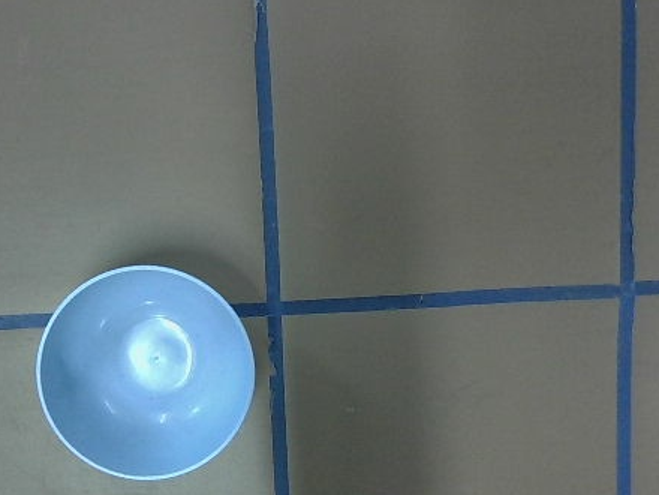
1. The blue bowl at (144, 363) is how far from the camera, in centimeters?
48.3 centimeters
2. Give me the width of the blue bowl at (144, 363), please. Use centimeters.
13.8 centimeters
